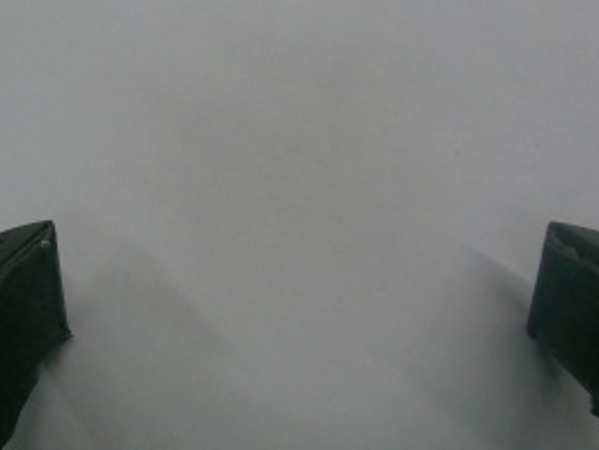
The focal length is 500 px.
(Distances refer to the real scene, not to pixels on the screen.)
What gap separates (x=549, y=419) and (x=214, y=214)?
78mm

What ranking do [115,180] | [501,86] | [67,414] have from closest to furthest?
1. [67,414]
2. [115,180]
3. [501,86]

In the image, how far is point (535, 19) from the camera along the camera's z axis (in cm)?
14.6

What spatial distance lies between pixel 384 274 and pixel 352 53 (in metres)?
0.063

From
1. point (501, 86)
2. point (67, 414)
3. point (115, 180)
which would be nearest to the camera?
point (67, 414)

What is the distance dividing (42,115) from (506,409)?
0.122m

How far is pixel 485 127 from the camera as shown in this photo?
0.128m

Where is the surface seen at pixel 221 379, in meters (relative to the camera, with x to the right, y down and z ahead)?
(-0.015, 0.030, 0.096)

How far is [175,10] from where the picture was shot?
0.448ft

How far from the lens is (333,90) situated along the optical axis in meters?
0.129

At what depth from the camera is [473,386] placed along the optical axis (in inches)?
3.97

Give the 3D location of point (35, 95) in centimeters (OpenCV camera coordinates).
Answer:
(-6.7, -3.3, 12.0)

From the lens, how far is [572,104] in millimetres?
133

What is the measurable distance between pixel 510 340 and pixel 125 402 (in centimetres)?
7.7

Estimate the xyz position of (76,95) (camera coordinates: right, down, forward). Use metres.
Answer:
(-0.057, -0.033, 0.121)

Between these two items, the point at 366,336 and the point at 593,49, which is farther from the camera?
the point at 593,49

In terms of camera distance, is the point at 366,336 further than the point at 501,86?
No

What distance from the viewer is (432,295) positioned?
0.354 feet

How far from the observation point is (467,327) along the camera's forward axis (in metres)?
0.106

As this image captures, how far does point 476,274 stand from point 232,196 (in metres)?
0.056

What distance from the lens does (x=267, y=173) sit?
0.117 m

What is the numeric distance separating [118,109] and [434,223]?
81mm

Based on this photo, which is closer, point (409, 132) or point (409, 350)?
point (409, 350)
